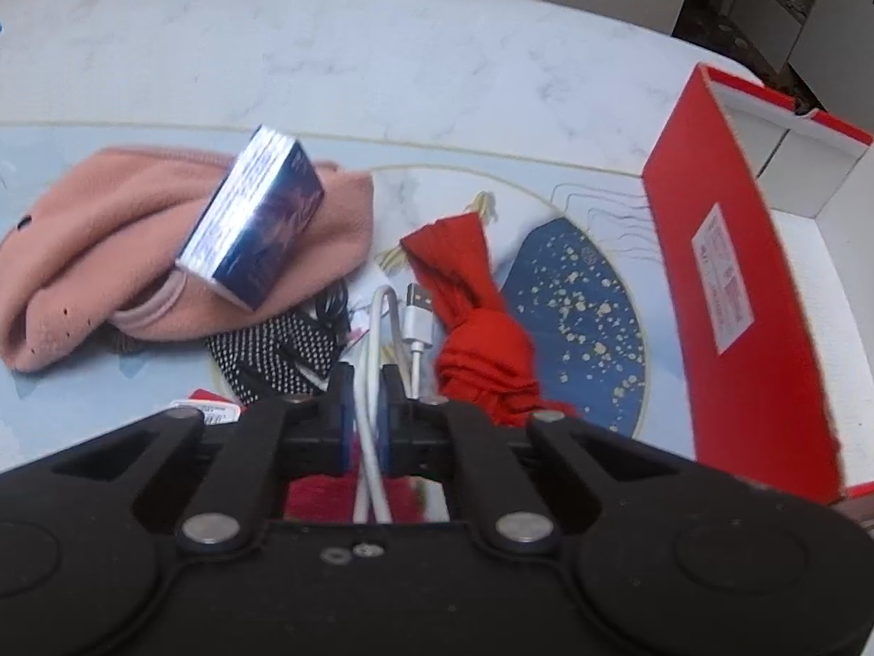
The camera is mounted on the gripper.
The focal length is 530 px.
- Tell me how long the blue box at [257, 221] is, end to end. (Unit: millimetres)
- 75 millimetres
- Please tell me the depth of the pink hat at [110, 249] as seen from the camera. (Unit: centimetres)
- 25.0 centimetres
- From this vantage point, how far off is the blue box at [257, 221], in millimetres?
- 223 millimetres
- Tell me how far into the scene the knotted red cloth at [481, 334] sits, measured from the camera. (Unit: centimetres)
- 22.9 centimetres
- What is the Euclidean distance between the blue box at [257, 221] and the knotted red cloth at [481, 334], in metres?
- 0.109 metres
